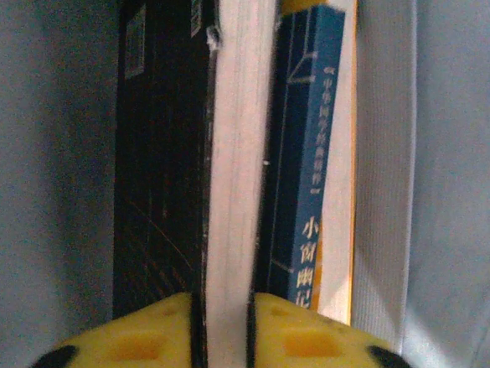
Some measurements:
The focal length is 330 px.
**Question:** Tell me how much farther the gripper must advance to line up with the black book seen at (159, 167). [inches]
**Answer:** Around 1.1 inches to go.

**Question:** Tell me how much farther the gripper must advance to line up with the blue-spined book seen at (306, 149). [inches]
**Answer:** Around 0.3 inches to go.

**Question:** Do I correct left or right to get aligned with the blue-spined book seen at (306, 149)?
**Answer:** Right, no doubt.

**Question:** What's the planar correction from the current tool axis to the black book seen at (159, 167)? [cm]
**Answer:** Move 2.0 centimetres to the left and 3.3 centimetres up.

